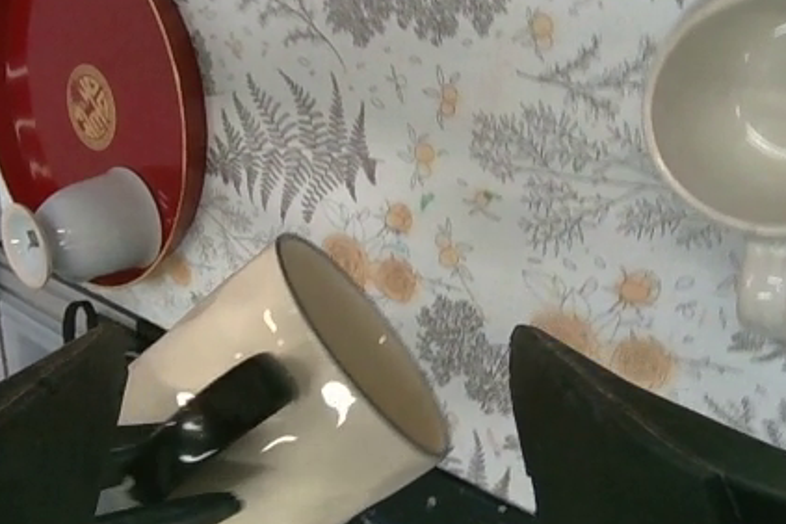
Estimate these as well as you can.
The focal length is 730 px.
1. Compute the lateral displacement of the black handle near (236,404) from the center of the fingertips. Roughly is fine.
Left 2 cm.
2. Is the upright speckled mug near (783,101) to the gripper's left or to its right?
Right.
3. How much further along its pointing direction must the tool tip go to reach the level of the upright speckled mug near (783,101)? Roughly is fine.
15 cm.
